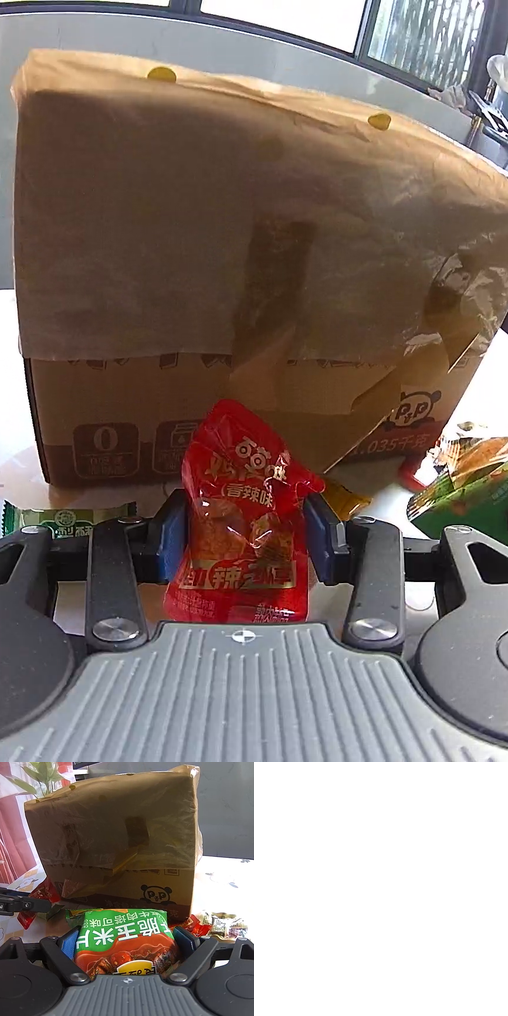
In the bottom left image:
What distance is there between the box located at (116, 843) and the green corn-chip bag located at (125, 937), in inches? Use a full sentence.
The direct distance between the box located at (116, 843) and the green corn-chip bag located at (125, 937) works out to 5.8in.
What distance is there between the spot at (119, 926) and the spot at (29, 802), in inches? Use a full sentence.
The direct distance between the spot at (119, 926) and the spot at (29, 802) works out to 11.0in.
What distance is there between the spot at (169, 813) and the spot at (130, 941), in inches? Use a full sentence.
The direct distance between the spot at (169, 813) and the spot at (130, 941) works out to 5.6in.
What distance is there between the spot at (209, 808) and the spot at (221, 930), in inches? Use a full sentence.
The direct distance between the spot at (209, 808) and the spot at (221, 930) works out to 52.6in.
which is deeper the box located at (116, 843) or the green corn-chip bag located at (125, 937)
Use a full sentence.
Looking at the box located at (116, 843) and the green corn-chip bag located at (125, 937), the one further back is the box.
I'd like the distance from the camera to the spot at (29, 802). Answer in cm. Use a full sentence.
The camera sees the spot at (29, 802) at a depth of 24.3cm.
